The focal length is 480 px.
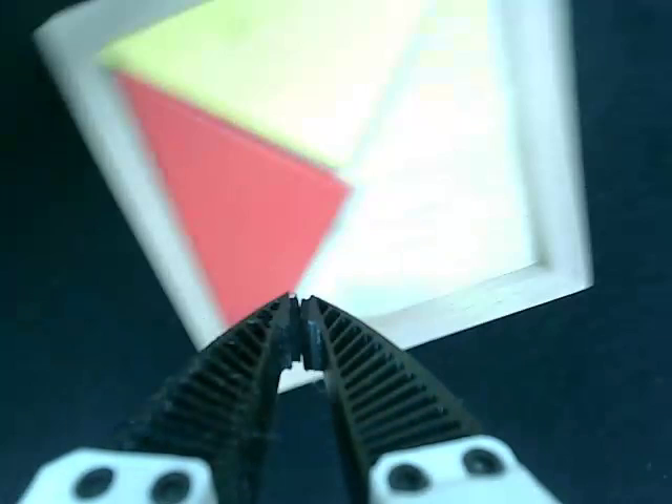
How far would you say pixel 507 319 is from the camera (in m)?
0.165

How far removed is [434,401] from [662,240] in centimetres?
11.6

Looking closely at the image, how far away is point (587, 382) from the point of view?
17.9 centimetres

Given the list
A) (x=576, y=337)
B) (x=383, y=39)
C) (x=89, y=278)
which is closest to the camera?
(x=383, y=39)

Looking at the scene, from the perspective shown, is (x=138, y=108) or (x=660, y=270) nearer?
(x=138, y=108)

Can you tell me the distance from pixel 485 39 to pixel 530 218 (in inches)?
2.21

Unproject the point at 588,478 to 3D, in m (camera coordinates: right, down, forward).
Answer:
(0.108, 0.098, 0.200)

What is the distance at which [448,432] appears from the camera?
0.280ft

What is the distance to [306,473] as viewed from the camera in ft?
0.612

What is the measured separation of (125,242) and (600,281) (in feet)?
0.505

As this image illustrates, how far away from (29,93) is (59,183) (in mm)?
24

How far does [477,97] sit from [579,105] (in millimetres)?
32

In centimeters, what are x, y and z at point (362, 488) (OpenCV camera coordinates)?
(0.5, 3.9, 7.7)

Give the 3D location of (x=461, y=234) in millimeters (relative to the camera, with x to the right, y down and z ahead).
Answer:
(41, -3, 150)

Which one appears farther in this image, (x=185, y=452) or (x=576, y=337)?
(x=576, y=337)

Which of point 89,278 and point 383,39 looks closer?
point 383,39

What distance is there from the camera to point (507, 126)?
0.450 ft

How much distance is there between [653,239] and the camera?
0.516 feet

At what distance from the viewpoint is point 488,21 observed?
12.6cm

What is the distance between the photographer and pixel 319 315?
121 mm

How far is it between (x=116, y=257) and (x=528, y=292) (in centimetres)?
13.2

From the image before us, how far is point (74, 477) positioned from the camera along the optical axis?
0.072 meters

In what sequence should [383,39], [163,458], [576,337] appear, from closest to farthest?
[163,458] < [383,39] < [576,337]
